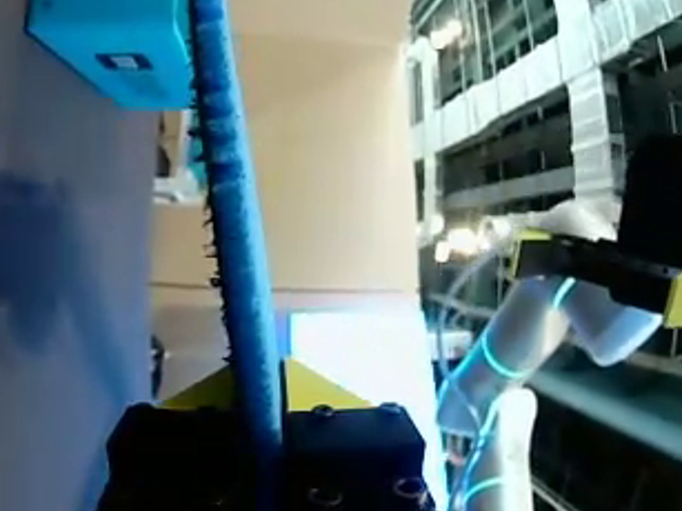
- the spot at pixel (49, 92) depth (from camera): 0.38 m
- est. distance the spot at pixel (465, 196) to the spot at pixel (394, 185): 4.56 m
- camera proximity the spot at pixel (465, 196) vs the spot at pixel (394, 185): The spot at pixel (394, 185)
- the spot at pixel (554, 376) distance to camera: 5.23 m
- distance from the spot at pixel (49, 92) to the spot at pixel (336, 258): 2.14 m
- the spot at pixel (427, 221) observed depth: 7.29 m
